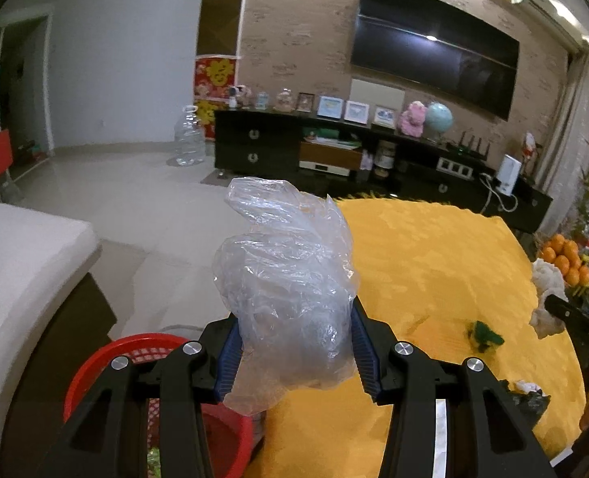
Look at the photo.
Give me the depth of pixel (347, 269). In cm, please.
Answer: Somewhere near 11.6 centimetres.
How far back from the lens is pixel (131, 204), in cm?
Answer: 119.5 centimetres from the camera.
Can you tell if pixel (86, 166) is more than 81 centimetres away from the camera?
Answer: Yes
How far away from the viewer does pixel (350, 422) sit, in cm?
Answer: 19.5 centimetres from the camera.
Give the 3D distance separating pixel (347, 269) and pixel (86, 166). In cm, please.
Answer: That's roughly 250.3 centimetres.
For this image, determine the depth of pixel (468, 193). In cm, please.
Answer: Estimated at 120.8 centimetres.
